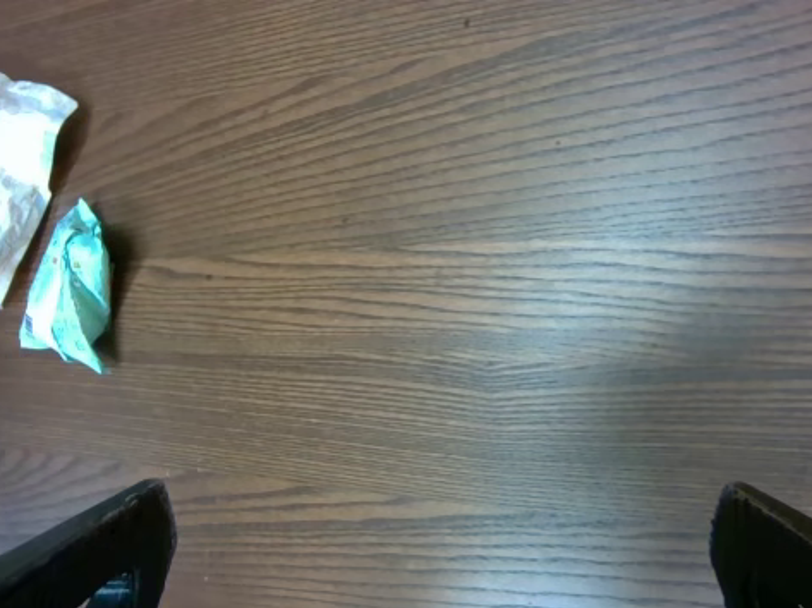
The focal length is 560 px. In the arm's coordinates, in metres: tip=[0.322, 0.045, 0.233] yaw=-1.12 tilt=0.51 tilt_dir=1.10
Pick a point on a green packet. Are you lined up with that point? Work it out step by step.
Green packet: at (64, 323)
Spot straight below the gripper: (576, 356)
Error right in the image ≈ -0.374 m
Error up in the image ≈ 0.012 m
Image right, in the arm's axes = (cos(yaw), sin(yaw)) = (cos(-1.12), sin(-1.12)) = (0.436, -0.900)
Image up, in the arm's axes = (-sin(yaw), cos(yaw)) = (0.900, 0.436)
Move = error right × image right + error up × image up = -0.374 × (0.436, -0.900) + 0.012 × (0.900, 0.436) = (-0.152, 0.342) m
Target = tip + move = (0.322, 0.045) + (-0.152, 0.342) = (0.170, 0.387) m
Distance to move = √((-0.152)² + 0.342²) = 0.374 m
Lined up (within 0.02 m)? 0.374 ≥ 0.02, so no
